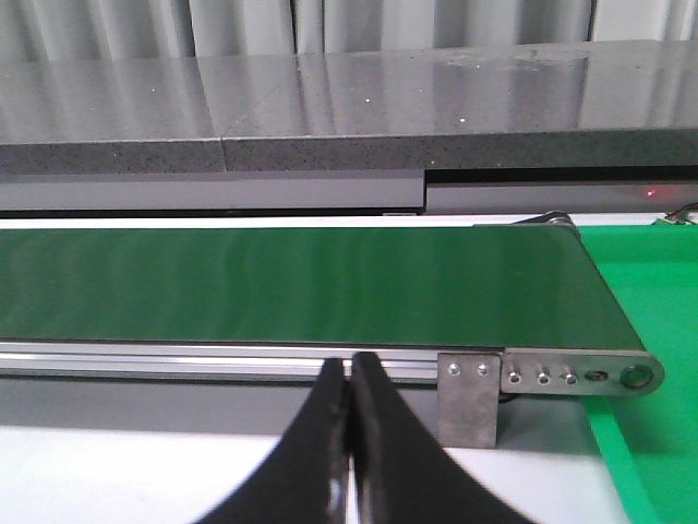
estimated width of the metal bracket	3 cm
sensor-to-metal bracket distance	30 cm
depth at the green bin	31 cm
